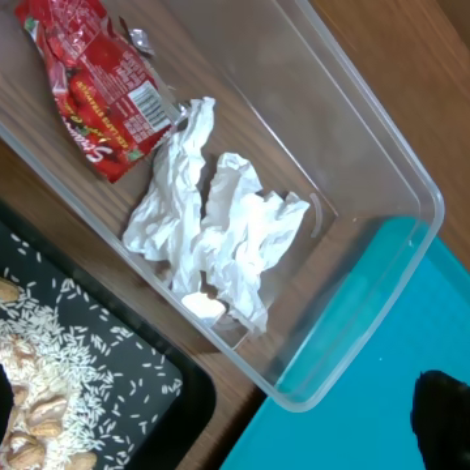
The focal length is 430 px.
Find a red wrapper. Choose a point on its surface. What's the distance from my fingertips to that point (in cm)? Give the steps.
Where the fingertips would meet: at (208, 386), depth ~ 9.5 cm
Red wrapper: at (109, 99), depth ~ 28.1 cm
Forward = object depth - fingertip depth = 28.1 - 9.5 = 18.6 cm
Right of the fingertips ~ -6.8 cm
Down from the fingertips ~ -12.4 cm
Total distance = sqrt(forward**2 + right**2 + down**2) = sqrt(18.6**2 + (-6.8)**2 + (-12.4)**2) = 23.4 cm
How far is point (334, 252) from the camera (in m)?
0.380
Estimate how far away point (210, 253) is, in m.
0.311
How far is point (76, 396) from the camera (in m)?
0.289
